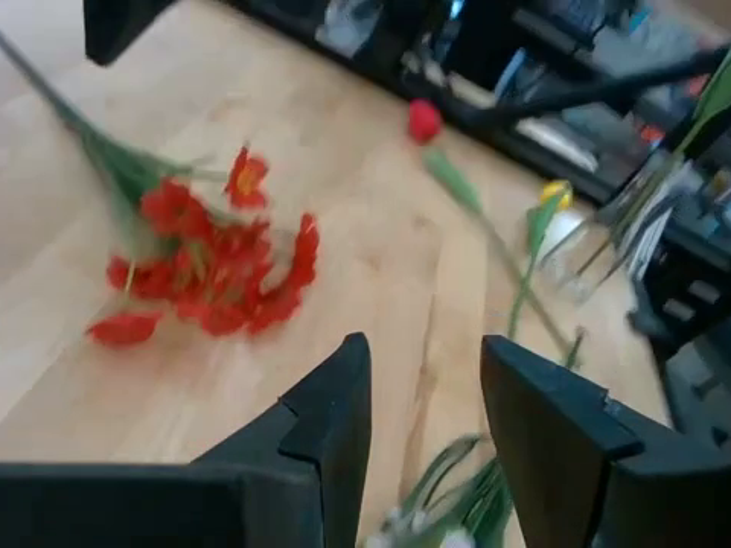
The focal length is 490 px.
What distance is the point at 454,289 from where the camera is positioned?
1.314ft

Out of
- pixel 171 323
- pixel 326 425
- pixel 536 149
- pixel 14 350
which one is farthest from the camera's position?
pixel 536 149

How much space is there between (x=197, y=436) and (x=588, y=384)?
0.696 ft

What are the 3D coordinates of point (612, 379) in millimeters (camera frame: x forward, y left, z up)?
(407, -208, -89)

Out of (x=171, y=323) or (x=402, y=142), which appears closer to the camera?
(x=171, y=323)

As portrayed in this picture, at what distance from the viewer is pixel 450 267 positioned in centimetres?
41.9

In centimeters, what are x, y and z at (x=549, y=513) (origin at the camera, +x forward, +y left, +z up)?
(7.2, -2.7, -3.6)

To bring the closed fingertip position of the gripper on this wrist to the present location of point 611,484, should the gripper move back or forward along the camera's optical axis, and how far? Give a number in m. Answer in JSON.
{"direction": "back", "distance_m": 0.054}

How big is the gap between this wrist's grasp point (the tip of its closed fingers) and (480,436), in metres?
0.227

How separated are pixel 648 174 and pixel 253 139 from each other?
337 mm

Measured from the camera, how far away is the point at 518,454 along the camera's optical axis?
0.082m

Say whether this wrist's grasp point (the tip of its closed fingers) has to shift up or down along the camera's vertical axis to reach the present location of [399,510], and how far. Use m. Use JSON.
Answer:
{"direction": "down", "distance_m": 0.104}

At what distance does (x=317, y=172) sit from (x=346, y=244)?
0.084 m

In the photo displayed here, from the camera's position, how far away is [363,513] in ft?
0.819

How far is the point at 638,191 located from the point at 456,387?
0.247 metres

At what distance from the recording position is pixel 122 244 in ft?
0.979

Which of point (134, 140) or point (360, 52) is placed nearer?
point (134, 140)

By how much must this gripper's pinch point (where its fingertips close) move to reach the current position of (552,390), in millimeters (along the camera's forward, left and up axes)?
(-34, -16, 2)

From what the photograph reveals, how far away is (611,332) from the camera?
45.4cm

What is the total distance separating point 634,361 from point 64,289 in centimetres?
44.5

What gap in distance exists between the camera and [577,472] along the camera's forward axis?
6.3 centimetres

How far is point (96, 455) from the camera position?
219 mm

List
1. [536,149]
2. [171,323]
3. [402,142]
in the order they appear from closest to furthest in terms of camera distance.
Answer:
[171,323]
[402,142]
[536,149]

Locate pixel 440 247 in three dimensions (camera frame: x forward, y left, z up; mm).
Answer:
(432, -66, 23)

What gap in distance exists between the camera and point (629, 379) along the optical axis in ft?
1.370

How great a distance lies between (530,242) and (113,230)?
0.376m

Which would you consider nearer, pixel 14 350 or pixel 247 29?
pixel 14 350
